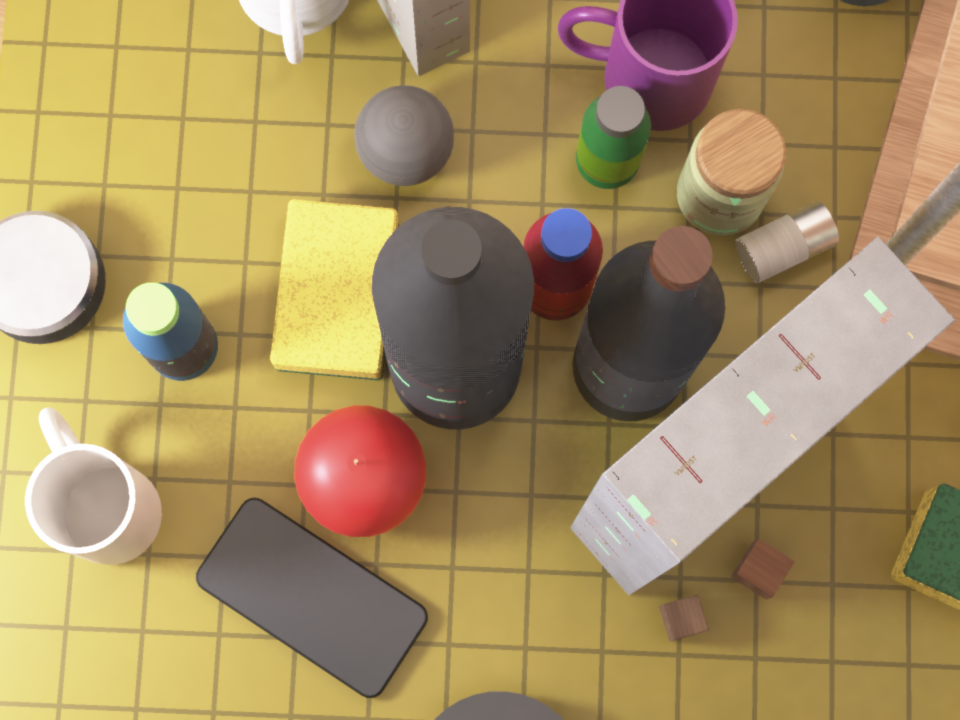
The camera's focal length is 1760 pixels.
Straight-line distance, the cube at <683, 618> to the sponge at <330, 290> in centimeters?
Close to 31.3 centimeters.
Say the depth of the cube at <683, 618>. Report lengths in centimeters.
112.6 centimeters or so.
Estimate the camera's range to the can at <47, 278>. Report lengths in centimeters.
Approximately 115.4 centimeters.
In this picture, how far from the camera is the sponge at <330, 290> in centimeters?
I'd estimate 115.9 centimeters.
Report the depth value at the spot at <325, 293>. Report lengths in centimeters.
Depth: 115.9 centimeters.
How far does the camera sit from the spot at <535, 5> in centimeters?
About 122.9 centimeters.
